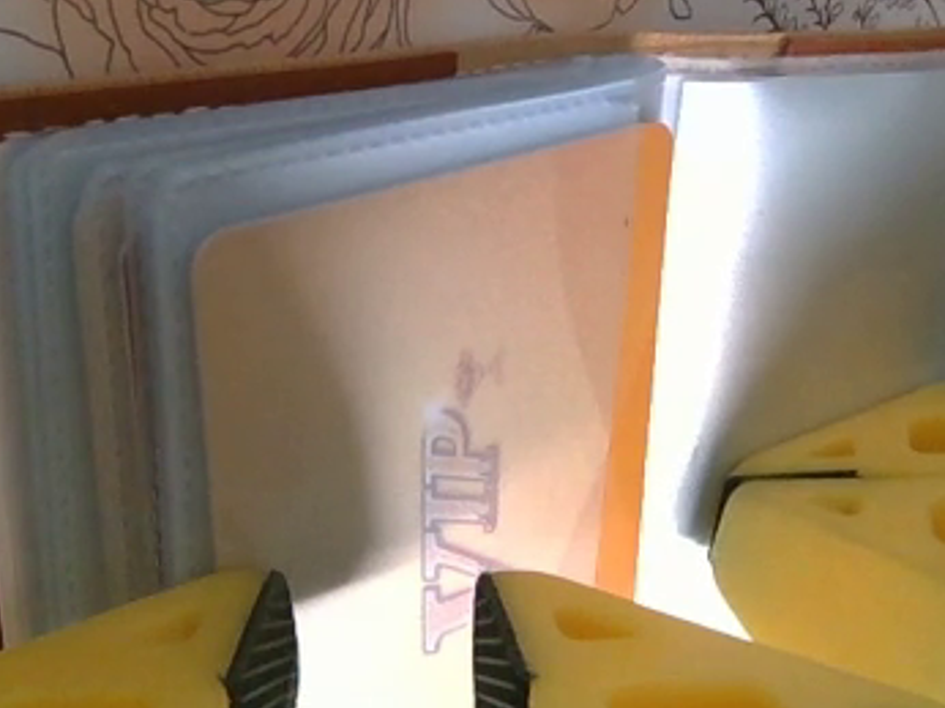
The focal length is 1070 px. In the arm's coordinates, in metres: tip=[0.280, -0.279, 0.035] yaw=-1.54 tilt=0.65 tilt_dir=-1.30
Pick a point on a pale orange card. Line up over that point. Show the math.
Pale orange card: at (424, 356)
Where the gripper would land: (344, 588)
Error right in the picture ≈ 0.009 m
Error up in the picture ≈ 0.021 m
Picture right, in the arm's axes = (cos(yaw), sin(yaw)) = (cos(-1.54), sin(-1.54)) = (0.031, -1.000)
Picture up, in the arm's axes = (-sin(yaw), cos(yaw)) = (1.000, 0.031)
Move = error right · picture right + error up · picture up = 0.009 · (0.031, -1.000) + 0.021 · (1.000, 0.031) = (0.021, -0.008) m
New position = tip + move = (0.280, -0.279) + (0.021, -0.008) = (0.301, -0.287) m
Distance to move = √(0.021² + (-0.008)²) = 0.022 m
Lined up to begin with (within 0.02 m)? 0.022 ≥ 0.02, so no
